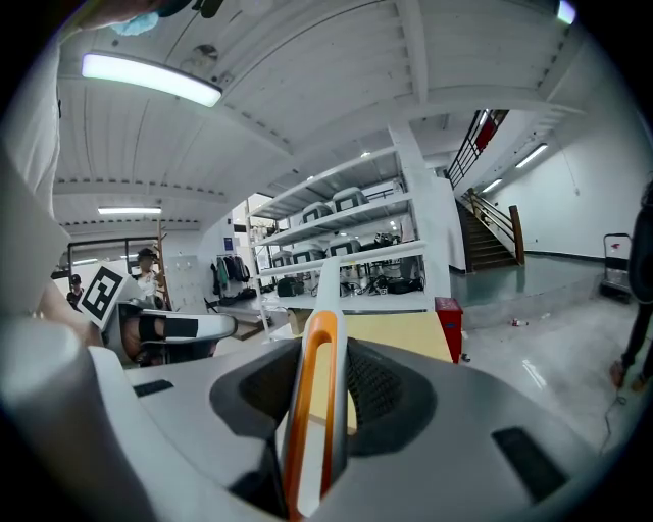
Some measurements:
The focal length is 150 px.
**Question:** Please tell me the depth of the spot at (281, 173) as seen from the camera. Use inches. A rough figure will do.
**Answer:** about 91 inches

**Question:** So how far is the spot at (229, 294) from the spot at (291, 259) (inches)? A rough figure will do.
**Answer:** about 140 inches

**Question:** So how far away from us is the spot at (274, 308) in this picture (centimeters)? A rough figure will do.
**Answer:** about 294 centimeters

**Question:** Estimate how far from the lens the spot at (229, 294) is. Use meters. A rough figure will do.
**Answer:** about 4.12 meters

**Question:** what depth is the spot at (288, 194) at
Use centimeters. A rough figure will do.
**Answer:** about 156 centimeters

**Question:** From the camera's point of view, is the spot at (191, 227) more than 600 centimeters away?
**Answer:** no

